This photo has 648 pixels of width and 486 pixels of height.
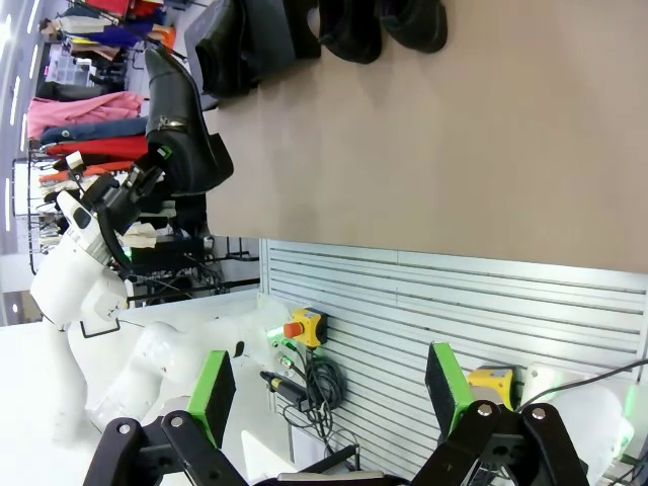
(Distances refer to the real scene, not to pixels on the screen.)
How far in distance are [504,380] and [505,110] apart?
40.4 cm

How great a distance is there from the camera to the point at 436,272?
26.03 inches

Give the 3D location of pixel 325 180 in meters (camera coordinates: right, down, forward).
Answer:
(0.005, -0.127, 0.665)

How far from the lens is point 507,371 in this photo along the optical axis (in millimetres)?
535

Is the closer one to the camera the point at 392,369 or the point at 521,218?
the point at 521,218

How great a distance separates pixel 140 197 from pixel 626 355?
0.78 meters

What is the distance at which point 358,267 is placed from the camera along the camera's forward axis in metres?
0.81

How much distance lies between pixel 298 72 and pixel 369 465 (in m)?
0.94

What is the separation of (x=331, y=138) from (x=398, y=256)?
26.7 cm

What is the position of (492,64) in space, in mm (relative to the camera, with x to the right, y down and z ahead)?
(219, -240, 400)

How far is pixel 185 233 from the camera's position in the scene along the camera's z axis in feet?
10.87

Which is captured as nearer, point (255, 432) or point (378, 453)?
point (378, 453)

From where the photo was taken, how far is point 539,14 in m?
0.33

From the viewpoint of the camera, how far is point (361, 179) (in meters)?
0.60

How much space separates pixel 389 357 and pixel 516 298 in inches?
12.82

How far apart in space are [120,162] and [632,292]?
2153 mm

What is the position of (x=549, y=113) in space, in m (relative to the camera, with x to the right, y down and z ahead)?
(0.267, -0.161, 0.357)

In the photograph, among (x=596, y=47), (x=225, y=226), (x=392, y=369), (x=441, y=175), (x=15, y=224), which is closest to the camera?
(x=596, y=47)

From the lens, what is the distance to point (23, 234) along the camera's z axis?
278.7 centimetres

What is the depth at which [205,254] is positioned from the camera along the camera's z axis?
317.6 centimetres

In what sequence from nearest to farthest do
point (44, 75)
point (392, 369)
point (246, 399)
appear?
1. point (392, 369)
2. point (246, 399)
3. point (44, 75)

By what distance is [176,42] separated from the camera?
149.26 inches

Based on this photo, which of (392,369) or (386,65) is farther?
(392,369)
